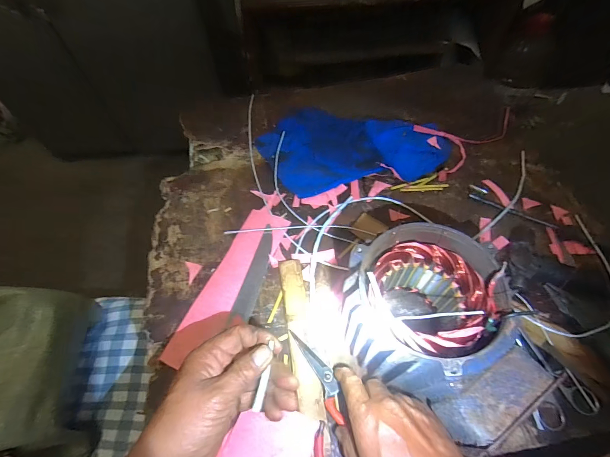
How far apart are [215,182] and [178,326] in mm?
269

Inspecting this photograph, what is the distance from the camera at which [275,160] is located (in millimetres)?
582

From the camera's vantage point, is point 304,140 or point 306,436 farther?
point 304,140

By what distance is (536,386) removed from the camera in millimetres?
275

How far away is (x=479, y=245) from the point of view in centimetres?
31.5

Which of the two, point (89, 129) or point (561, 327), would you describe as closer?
point (561, 327)

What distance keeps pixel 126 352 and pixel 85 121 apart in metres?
1.22

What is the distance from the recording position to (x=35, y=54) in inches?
45.29

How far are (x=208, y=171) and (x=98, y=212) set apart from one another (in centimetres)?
98.0

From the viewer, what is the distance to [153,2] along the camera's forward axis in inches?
49.21

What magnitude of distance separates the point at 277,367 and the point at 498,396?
0.20 meters

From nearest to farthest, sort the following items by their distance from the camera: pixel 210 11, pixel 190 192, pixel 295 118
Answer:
pixel 190 192 → pixel 295 118 → pixel 210 11

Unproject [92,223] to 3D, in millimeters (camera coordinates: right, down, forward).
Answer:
(-876, -20, 1270)

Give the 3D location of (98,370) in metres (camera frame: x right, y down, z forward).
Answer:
(-0.389, 0.267, 0.580)

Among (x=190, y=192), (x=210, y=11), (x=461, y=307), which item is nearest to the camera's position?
(x=461, y=307)

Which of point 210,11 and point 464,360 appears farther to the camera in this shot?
point 210,11

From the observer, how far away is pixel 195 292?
468 mm

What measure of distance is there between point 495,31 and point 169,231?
4.838ft

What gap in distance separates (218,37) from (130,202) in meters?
0.76

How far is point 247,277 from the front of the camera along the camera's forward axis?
473 mm

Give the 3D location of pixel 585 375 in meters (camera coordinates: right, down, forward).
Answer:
(0.344, 0.180, 0.377)

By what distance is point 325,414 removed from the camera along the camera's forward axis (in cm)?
36.9

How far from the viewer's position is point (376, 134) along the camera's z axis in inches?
22.15
